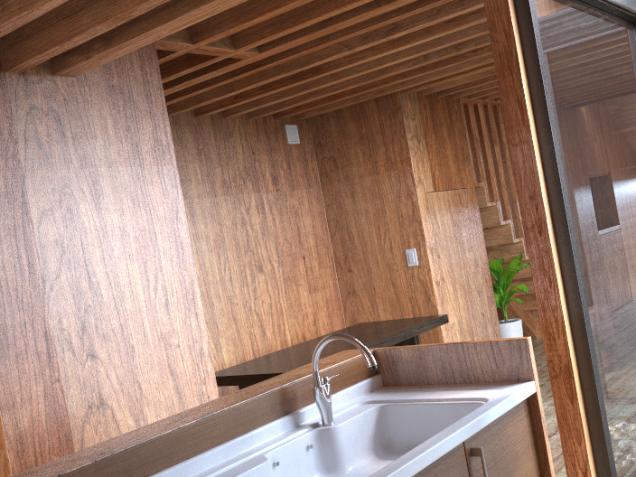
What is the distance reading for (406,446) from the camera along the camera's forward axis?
8.15ft

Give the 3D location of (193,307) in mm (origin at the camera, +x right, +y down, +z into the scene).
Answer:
(-513, 285, 3280)

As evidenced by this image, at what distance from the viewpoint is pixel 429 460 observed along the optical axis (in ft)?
6.22

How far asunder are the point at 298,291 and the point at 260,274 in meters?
0.43

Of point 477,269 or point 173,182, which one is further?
point 477,269

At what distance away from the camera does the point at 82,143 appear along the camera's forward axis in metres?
2.95

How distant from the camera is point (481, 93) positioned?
22.0 feet

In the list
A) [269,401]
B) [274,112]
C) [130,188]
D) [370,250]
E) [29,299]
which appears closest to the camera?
[269,401]

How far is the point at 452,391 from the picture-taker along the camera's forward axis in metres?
2.50

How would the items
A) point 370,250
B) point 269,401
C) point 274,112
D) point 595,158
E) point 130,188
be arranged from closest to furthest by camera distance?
point 269,401
point 130,188
point 595,158
point 274,112
point 370,250

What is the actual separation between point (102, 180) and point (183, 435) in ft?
4.26

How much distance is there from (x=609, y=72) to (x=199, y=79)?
2.13 metres

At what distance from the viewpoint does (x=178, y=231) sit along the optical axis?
10.7ft

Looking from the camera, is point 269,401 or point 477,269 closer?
point 269,401

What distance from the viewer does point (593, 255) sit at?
360cm

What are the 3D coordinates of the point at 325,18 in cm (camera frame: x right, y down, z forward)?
(3, -96, 353)

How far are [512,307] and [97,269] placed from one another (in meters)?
5.57

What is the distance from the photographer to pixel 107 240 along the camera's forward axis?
2.97 m

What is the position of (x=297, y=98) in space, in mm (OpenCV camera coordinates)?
(-140, -955, 5478)

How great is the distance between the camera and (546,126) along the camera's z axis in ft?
10.5

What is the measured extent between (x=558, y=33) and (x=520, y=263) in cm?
410

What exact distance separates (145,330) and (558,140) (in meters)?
1.89

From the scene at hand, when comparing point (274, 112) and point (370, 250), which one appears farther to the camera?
point (370, 250)
